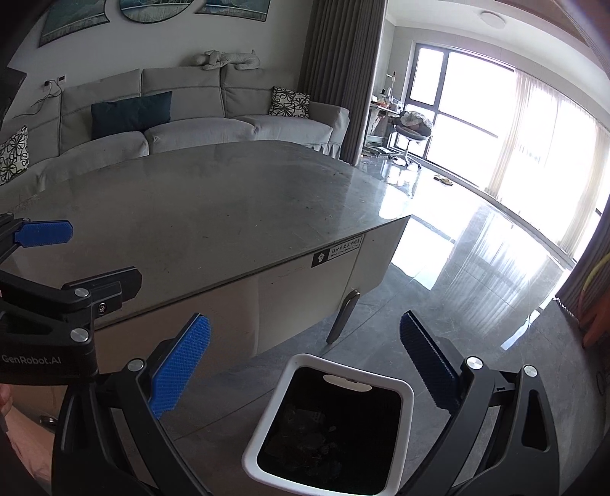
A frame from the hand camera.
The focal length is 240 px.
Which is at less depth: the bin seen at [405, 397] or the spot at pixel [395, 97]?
the bin seen at [405, 397]

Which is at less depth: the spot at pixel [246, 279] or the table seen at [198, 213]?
the spot at pixel [246, 279]

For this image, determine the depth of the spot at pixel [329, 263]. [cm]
35.9cm

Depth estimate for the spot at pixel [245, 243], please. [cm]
31.0cm

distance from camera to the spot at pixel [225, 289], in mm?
248mm

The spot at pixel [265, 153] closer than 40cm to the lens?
no

